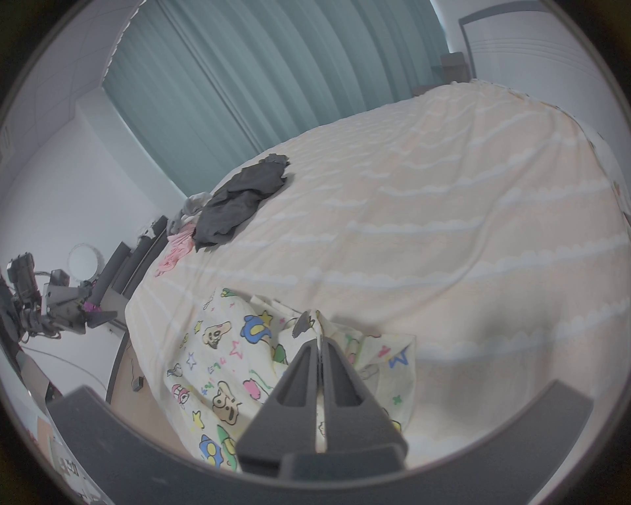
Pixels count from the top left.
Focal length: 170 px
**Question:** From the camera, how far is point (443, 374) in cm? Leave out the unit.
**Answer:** 9.8

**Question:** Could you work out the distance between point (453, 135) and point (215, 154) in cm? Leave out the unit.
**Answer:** 207.5

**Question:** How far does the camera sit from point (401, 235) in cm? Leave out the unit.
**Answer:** 19.9

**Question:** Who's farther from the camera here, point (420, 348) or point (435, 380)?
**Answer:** point (420, 348)

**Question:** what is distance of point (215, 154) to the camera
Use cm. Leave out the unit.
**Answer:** 155.0

